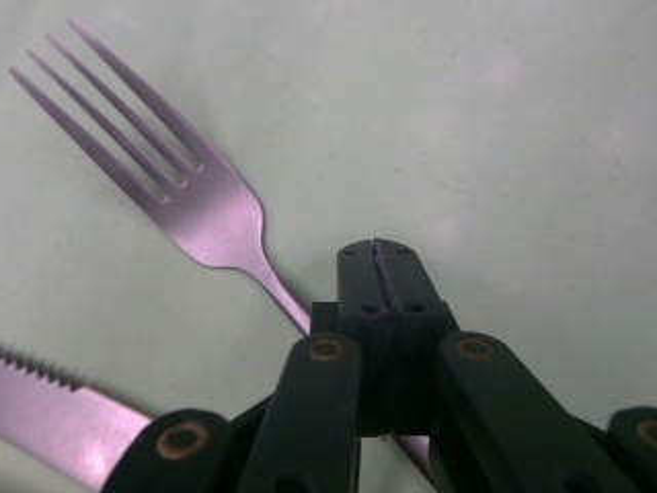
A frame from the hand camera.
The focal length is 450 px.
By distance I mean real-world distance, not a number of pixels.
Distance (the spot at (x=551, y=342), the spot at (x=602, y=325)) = 1.3 cm
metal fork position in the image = (x=198, y=206)
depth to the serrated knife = 11.3 cm
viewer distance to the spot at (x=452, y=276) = 11.1 cm
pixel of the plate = No plate in this image
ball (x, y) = Not in frame
